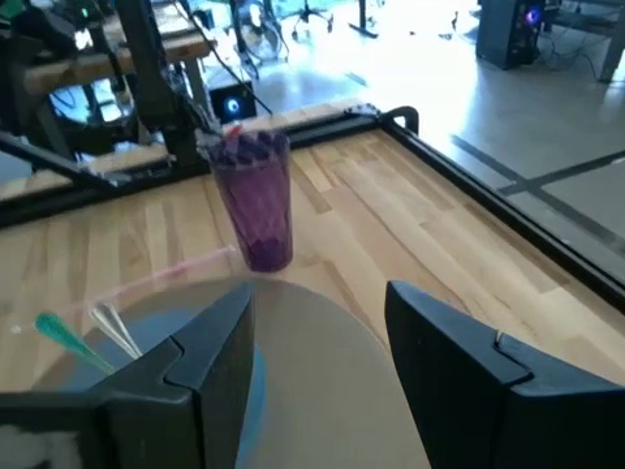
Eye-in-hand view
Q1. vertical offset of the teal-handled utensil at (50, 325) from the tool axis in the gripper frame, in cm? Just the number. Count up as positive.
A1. -15.1

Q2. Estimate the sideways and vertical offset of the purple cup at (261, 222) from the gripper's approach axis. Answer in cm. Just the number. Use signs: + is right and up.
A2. -4.2, -10.2

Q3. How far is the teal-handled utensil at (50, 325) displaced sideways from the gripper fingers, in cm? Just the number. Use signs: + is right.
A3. -21.9

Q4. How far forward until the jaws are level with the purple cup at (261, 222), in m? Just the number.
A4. 0.353

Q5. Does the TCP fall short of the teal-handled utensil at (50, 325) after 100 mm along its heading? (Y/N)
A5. Y

